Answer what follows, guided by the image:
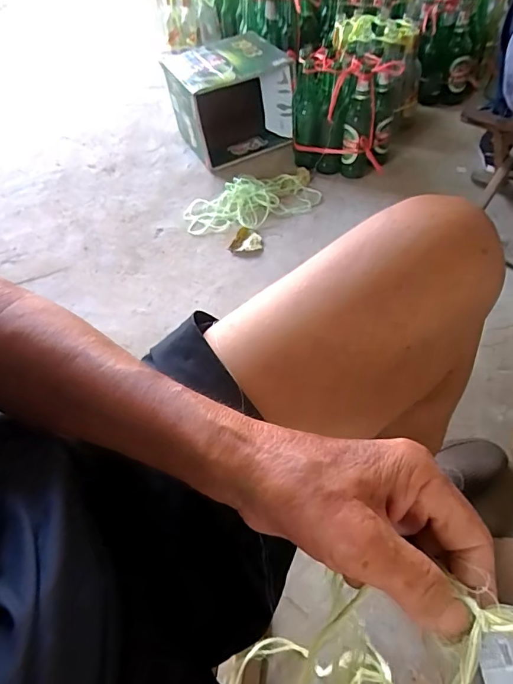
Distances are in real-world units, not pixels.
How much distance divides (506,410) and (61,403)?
2.654 ft

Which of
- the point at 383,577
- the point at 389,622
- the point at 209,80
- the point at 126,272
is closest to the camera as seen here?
the point at 383,577

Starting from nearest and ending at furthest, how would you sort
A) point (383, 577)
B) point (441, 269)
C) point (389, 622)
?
point (383, 577) < point (441, 269) < point (389, 622)

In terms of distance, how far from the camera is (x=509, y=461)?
0.756m

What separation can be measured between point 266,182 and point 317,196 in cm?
15.3

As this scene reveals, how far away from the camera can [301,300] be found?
0.340 metres

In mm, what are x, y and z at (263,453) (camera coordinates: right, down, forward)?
(3, 55, 223)

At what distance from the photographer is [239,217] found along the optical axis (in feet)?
4.065

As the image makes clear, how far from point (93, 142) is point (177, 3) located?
79.8 centimetres

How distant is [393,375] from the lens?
0.353m

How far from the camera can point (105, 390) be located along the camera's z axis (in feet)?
0.855

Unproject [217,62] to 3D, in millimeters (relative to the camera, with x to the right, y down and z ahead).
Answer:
(-118, -836, 1368)

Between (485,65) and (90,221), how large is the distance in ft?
5.341

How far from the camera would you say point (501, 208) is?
1.281 meters

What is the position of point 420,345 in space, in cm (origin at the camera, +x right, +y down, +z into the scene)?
(12.6, 0.3, 35.1)

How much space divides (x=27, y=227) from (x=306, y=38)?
1293mm

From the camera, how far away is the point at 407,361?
35.4 centimetres

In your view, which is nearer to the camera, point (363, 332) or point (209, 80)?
point (363, 332)

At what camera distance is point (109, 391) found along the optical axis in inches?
10.24

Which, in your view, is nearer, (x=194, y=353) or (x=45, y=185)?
(x=194, y=353)

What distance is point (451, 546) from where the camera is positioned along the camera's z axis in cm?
22.4

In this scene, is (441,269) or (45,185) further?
(45,185)

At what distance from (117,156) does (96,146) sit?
125 mm
